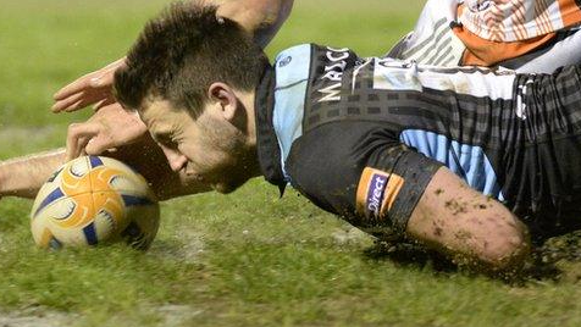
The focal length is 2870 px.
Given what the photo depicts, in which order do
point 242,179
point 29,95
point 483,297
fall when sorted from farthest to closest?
point 29,95 → point 242,179 → point 483,297

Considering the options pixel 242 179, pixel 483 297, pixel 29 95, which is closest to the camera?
pixel 483 297

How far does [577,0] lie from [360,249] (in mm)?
1715

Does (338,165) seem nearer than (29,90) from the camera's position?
Yes

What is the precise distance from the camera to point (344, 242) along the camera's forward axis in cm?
1381

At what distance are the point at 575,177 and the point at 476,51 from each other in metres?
2.60

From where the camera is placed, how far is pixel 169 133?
41.2ft

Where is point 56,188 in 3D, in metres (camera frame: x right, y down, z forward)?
(-1.05, 0.11, 12.88)

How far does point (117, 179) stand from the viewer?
12.9 metres

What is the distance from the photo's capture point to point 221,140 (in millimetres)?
12327

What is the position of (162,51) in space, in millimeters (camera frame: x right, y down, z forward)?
(-554, -486, 12475)

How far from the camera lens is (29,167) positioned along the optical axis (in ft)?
46.1

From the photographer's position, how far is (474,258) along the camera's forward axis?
36.7 ft

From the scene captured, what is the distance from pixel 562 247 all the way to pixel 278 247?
1.40m

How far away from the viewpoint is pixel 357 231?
14681 mm

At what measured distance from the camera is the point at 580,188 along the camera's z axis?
11945 millimetres

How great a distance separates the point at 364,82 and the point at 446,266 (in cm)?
93

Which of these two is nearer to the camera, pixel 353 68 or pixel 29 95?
pixel 353 68

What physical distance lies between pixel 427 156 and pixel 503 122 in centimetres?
67

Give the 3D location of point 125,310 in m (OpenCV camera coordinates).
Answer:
(-0.60, 0.54, 10.46)

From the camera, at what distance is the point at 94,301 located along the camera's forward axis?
10744 millimetres

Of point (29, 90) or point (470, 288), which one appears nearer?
point (470, 288)

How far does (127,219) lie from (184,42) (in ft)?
2.92
